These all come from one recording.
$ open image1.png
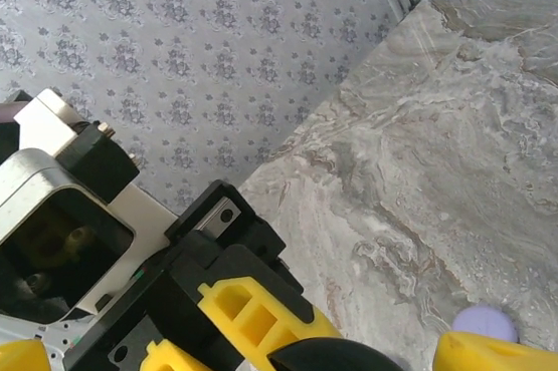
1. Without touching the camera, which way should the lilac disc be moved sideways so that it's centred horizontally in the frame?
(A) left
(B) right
(A)
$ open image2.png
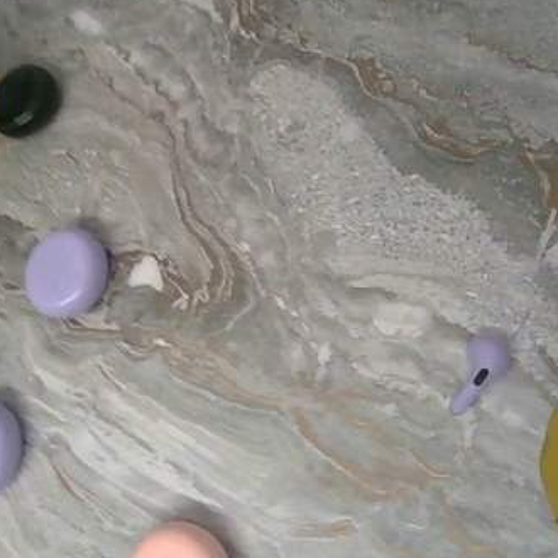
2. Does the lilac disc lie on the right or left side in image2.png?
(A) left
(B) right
(A)
